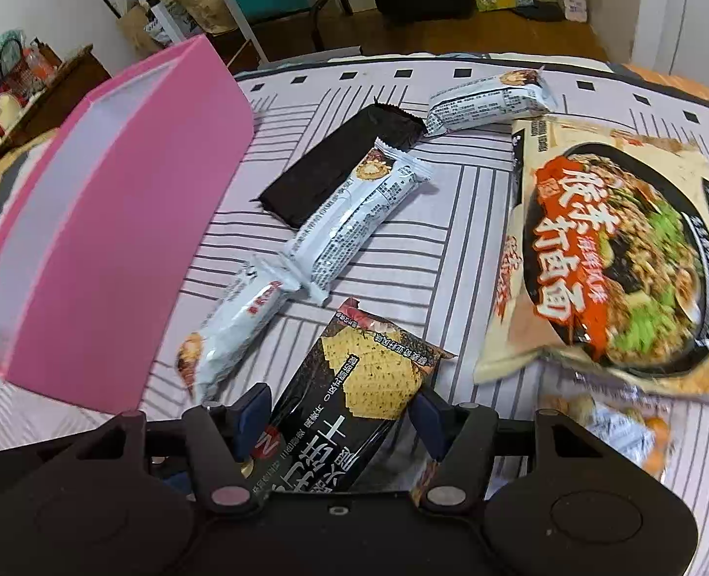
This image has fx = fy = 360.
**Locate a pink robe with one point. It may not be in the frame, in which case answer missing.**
missing

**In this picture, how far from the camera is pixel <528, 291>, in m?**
0.153

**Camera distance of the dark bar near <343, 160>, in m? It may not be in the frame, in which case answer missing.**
0.237

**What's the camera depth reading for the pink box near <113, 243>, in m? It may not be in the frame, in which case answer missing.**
0.190

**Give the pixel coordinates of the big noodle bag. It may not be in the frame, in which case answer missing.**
<623, 258>

